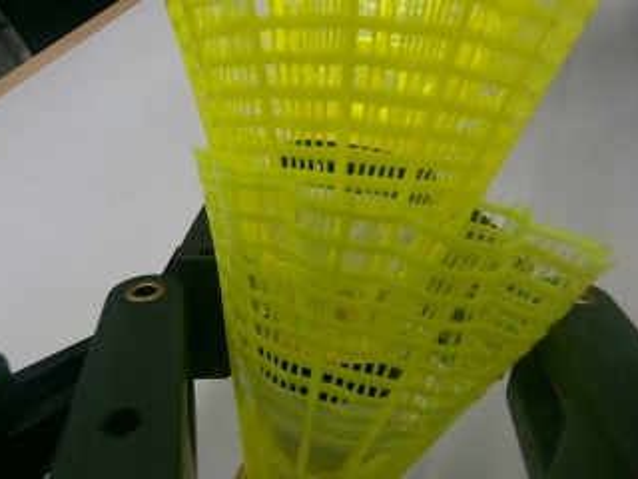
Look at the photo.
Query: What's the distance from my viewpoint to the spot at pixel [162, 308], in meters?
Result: Around 0.073 meters
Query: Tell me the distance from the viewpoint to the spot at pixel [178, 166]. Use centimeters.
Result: Around 24.0 centimeters
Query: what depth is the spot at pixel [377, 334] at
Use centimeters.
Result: Around 6.1 centimeters
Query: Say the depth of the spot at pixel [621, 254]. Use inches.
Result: Around 6.2 inches
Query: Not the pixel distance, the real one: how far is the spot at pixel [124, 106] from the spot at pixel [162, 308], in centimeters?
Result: Around 27.5 centimeters
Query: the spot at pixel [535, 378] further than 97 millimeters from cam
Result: No
